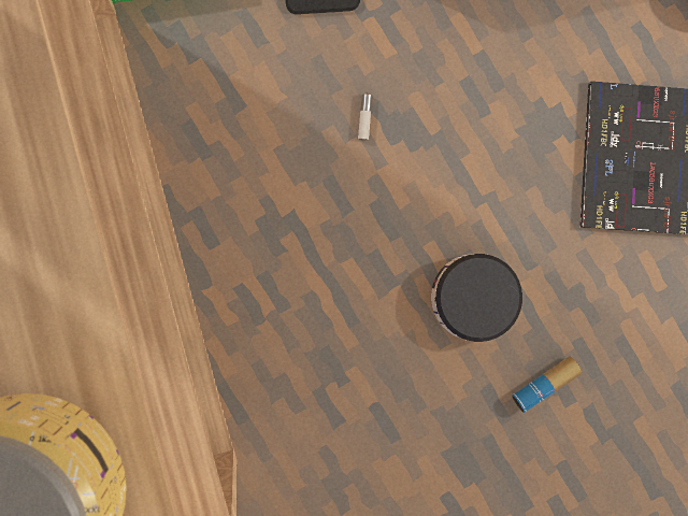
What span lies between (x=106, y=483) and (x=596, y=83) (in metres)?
0.840

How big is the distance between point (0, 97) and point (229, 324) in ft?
2.183

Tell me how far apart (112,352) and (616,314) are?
77.7 centimetres

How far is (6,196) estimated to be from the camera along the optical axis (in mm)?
455

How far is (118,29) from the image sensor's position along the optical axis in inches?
42.80

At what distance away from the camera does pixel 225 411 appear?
110.6 cm

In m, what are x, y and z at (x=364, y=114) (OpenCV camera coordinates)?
(0.020, -0.140, 1.110)

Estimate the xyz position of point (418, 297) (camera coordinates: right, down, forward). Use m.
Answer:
(0.074, 0.039, 1.124)

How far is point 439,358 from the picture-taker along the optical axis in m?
1.126

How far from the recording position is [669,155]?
3.731 feet

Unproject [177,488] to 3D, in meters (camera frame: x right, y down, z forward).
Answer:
(-0.113, 0.157, 0.775)

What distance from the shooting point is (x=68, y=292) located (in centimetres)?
45.7

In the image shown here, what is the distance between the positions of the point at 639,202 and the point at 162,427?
1.890 ft

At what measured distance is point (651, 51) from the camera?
1.148 m

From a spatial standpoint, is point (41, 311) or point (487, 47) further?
point (487, 47)

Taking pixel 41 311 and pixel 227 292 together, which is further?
pixel 227 292

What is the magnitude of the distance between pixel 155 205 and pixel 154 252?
32.2 centimetres

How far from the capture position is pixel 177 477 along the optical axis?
0.775 m

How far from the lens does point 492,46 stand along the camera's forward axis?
3.717ft

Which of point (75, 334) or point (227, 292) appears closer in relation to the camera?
point (75, 334)

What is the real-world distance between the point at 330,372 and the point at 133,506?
0.661 m
